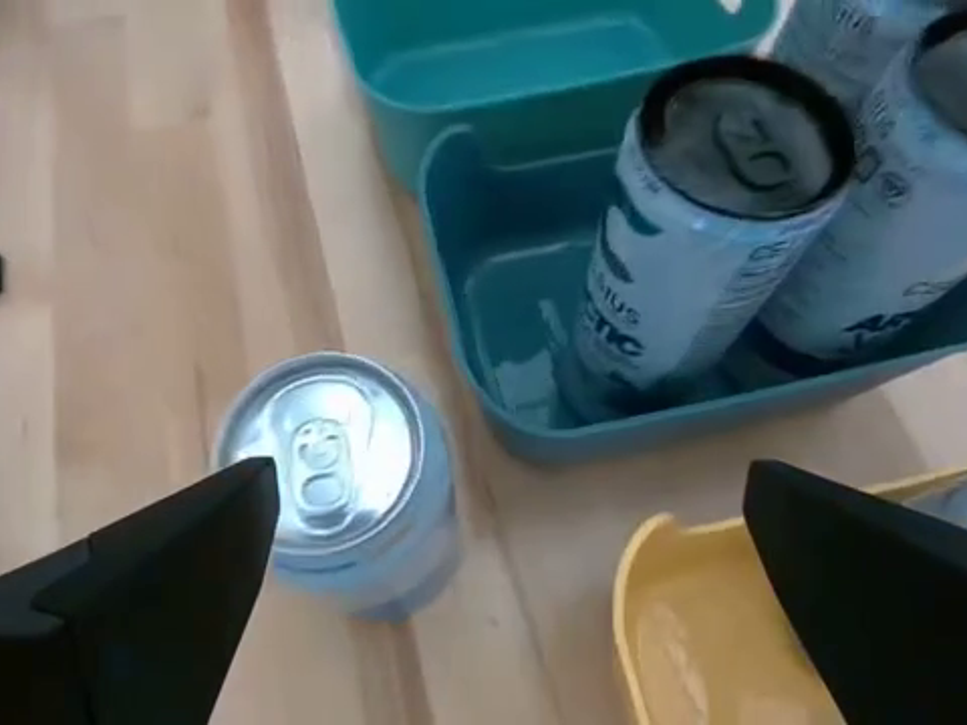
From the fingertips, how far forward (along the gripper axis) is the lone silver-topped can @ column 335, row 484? Approximately 0.048 m
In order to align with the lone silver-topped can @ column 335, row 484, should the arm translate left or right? Left
